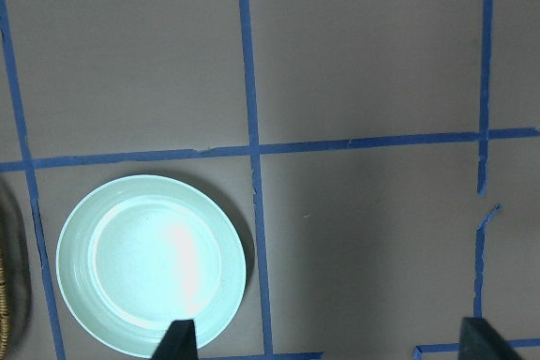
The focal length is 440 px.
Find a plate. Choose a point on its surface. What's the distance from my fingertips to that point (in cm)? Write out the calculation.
Where the fingertips would meet: at (326, 329), depth ~ 15.9 cm
Plate: at (151, 253), depth ~ 47.5 cm
Forward = object depth - fingertip depth = 47.5 - 15.9 = 31.6 cm
Right of the fingertips ~ -16.7 cm
Down from the fingertips ~ -0.6 cm
Distance = sqrt(forward**2 + right**2 + down**2) = sqrt(31.6**2 + (-16.7)**2 + (-0.6)**2) = 35.7 cm
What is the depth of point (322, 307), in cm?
49.4
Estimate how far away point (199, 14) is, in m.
0.43
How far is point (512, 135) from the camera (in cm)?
45.6
